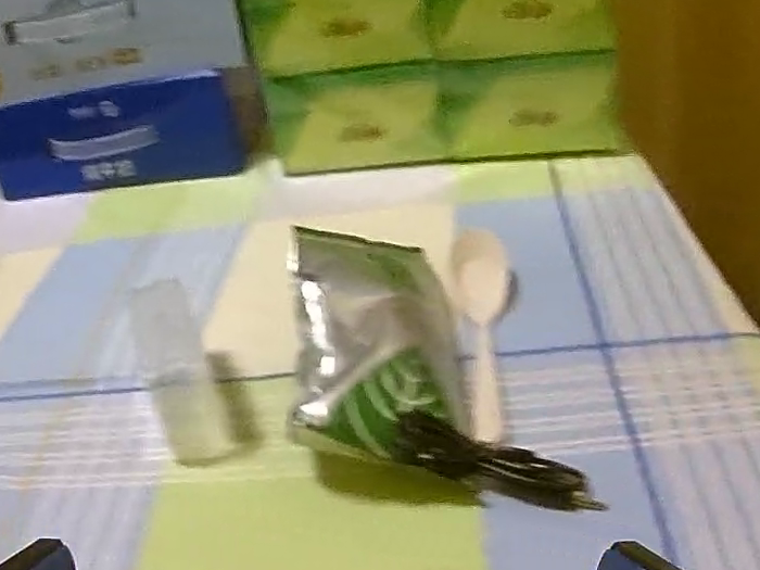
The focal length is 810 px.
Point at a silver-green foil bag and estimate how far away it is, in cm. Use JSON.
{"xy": [378, 354], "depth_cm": 36.3}
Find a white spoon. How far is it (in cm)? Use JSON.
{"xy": [480, 256], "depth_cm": 46.4}
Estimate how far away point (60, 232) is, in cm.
61.0
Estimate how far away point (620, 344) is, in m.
0.407
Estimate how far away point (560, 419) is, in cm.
36.9
